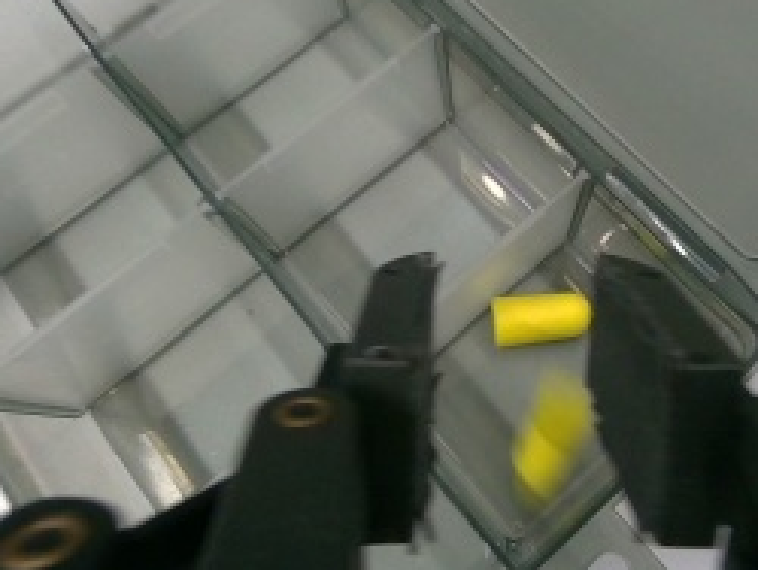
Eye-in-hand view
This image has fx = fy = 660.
- Give me a length estimate for the small yellow earplug @ x=559, y=425.
A) 3.2 cm B) 1.9 cm
- A
- Looking at the picture, what's the actual width of the small yellow earplug @ x=559, y=425, in centimeters?
- 1.3 cm
- Give me the range from the camera to the small yellow earplug @ x=559, y=425.
A) 7.5 cm B) 15.7 cm
- B
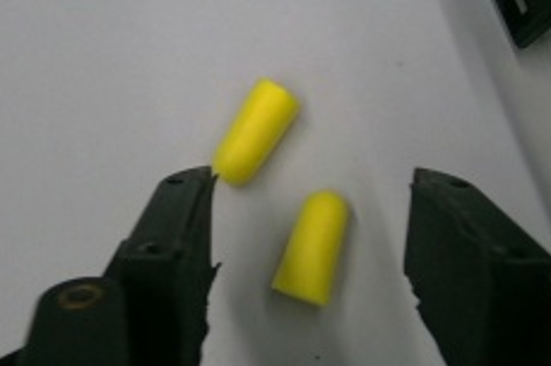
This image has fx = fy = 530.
- Give me the range from the camera to the small yellow earplug @ x=304, y=280.
A) 7.8 cm B) 10.9 cm
- B
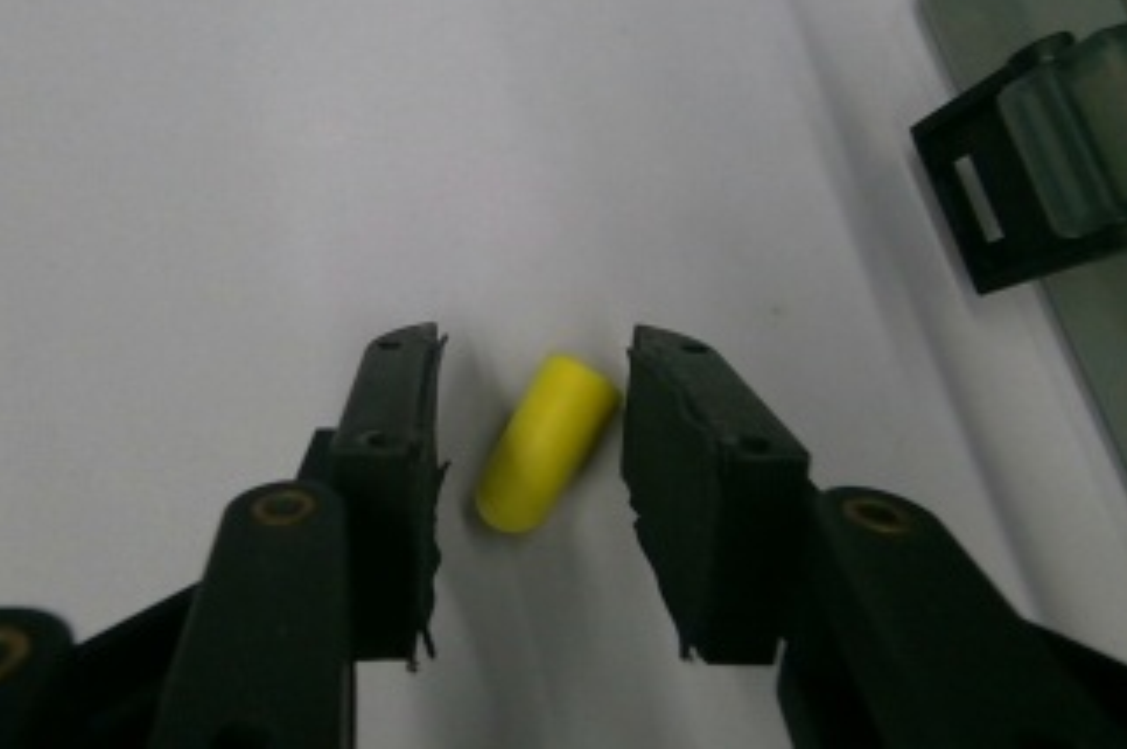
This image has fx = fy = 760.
- Give me the range from the camera to the small yellow earplug.
A) 2.9 cm B) 6.7 cm C) 4.4 cm D) 10.2 cm
- D
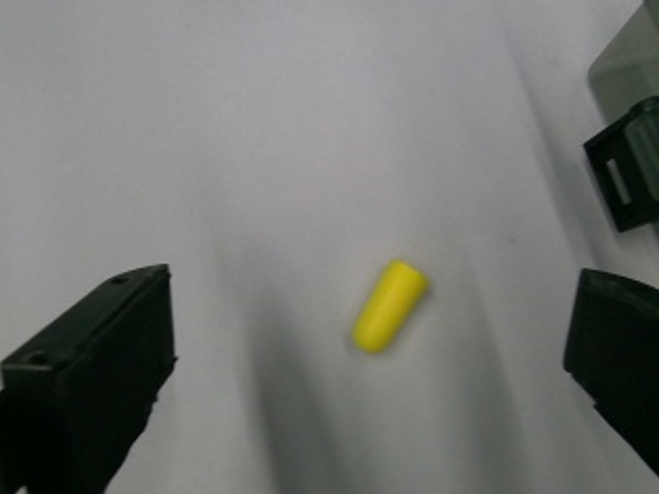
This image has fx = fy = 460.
- Give me the range from the camera to the small yellow earplug.
A) 6.5 cm B) 11.7 cm
- B
